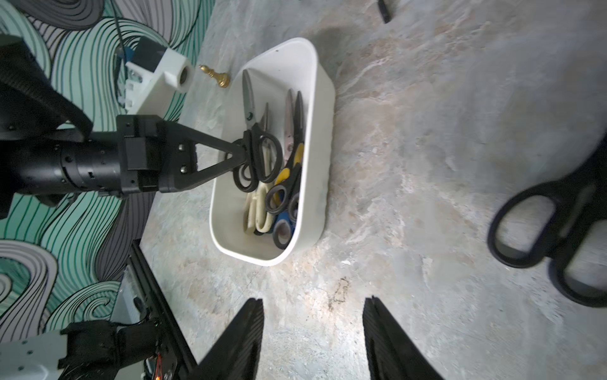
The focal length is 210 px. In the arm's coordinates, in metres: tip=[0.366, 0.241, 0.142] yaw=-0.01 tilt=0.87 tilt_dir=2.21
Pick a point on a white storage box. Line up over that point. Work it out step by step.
White storage box: at (287, 67)
Where the gripper would land: (394, 268)
Error right in the image ≈ -0.115 m
Error up in the image ≈ 0.236 m
Image right, in the arm's axes = (cos(yaw), sin(yaw)) = (cos(-0.01), sin(-0.01)) = (1.000, -0.010)
Image up, in the arm's axes = (-sin(yaw), cos(yaw)) = (0.010, 1.000)
Move = error right × image right + error up × image up = -0.115 × (1.000, -0.010) + 0.236 × (0.010, 1.000) = (-0.113, 0.237) m
Goal = tip + move = (0.366, 0.241) + (-0.113, 0.237) = (0.253, 0.478) m
Distance to move = √((-0.113)² + 0.237²) = 0.263 m
Lined up before the move (within 0.02 m)? 0.263 ≥ 0.02, so no
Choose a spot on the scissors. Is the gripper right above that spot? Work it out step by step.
Scissors: at (548, 248)
Where the gripper would land: (394, 268)
Error right in the image ≈ 0.104 m
Error up in the image ≈ 0.022 m
Image right, in the arm's axes = (cos(yaw), sin(yaw)) = (cos(-0.01), sin(-0.01)) = (1.000, -0.010)
Image up, in the arm's axes = (-sin(yaw), cos(yaw)) = (0.010, 1.000)
Move = error right × image right + error up × image up = 0.104 × (1.000, -0.010) + 0.022 × (0.010, 1.000) = (0.104, 0.021) m
Goal = tip + move = (0.366, 0.241) + (0.104, 0.021) = (0.470, 0.262) m
Distance to move = √(0.104² + 0.021²) = 0.106 m
Lined up (within 0.02 m)? 0.106 ≥ 0.02, so no
